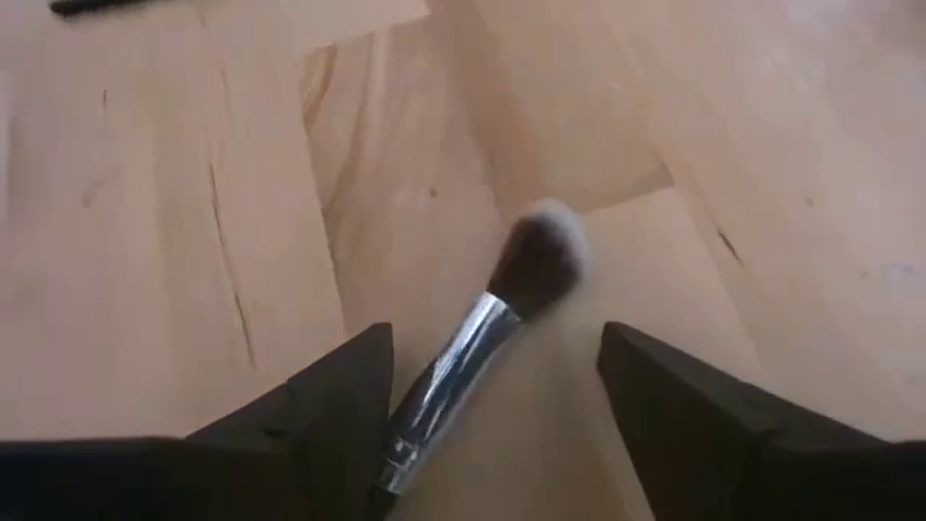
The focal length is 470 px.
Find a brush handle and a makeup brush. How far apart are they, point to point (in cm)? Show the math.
Brush handle: pixel (436, 397), depth: about 9.9 cm
Makeup brush: pixel (541, 265), depth: about 11.0 cm
Gap in the image plane: about 3.7 cm
Depth gap = 11.0 - 9.9 = 1.1 cm
Total distance = sqrt(gap in the image plane^2 + depth gap^2) = sqrt(3.7^2 + 1.1^2) = 3.9 cm
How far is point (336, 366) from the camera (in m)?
0.08
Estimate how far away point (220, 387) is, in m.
0.11
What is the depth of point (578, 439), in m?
0.10
